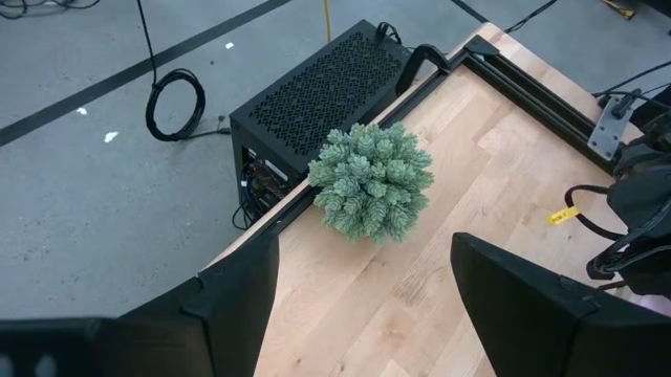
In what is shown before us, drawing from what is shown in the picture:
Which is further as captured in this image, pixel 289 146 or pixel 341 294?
pixel 289 146

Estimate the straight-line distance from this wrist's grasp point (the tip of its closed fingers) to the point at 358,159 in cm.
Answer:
25.9

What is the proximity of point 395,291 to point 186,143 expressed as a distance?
125.5cm

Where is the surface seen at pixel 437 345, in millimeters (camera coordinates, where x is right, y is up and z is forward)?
(127, -196, 430)

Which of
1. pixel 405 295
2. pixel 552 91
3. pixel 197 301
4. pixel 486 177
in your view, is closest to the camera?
pixel 197 301

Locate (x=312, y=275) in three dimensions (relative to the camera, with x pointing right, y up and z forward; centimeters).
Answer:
(-3.2, -10.8, 43.5)

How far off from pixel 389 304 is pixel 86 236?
1212 mm

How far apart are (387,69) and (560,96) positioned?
1.561 ft

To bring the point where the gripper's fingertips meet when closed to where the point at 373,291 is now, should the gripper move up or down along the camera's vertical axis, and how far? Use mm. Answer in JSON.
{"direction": "down", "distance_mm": 112}

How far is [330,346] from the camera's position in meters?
0.402

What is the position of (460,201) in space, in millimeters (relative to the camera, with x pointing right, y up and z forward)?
(196, -16, 541)

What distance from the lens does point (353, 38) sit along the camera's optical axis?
1.068m

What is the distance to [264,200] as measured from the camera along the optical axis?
1.103 metres

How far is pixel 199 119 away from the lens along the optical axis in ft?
4.774

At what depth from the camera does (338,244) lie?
46.2cm

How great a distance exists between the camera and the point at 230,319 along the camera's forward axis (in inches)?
2.74

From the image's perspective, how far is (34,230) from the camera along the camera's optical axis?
1.160m

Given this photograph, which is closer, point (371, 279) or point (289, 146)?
point (371, 279)

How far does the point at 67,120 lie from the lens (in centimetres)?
136.6

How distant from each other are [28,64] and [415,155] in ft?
6.034

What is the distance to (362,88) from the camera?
0.965 m

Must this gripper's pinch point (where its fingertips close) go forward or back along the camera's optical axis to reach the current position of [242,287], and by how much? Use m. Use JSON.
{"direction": "back", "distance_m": 0.034}

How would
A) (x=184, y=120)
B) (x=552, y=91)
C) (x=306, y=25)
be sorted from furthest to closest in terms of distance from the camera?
(x=306, y=25)
(x=184, y=120)
(x=552, y=91)

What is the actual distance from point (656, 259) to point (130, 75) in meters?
1.830

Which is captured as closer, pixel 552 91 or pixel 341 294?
pixel 341 294

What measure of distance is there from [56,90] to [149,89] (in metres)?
0.359

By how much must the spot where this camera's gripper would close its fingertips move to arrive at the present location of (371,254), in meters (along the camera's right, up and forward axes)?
(0.036, -0.068, 0.357)
